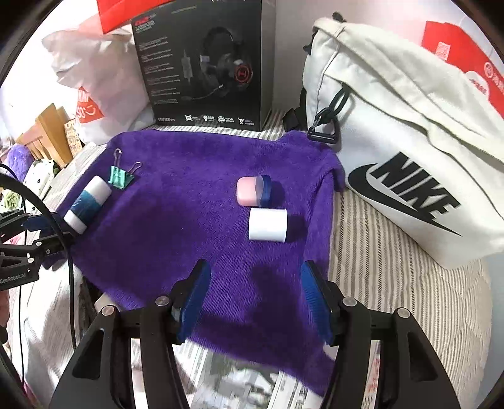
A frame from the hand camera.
Input: Who is nearer to the camera, the towel located at x=179, y=213 or the small white cylinder located at x=266, y=223?
Output: The small white cylinder.
Input: Estimate the small white cylinder located at x=266, y=223's real width, not how big it looks in the image. (Unit: centimetres)
Output: Around 3.1 cm.
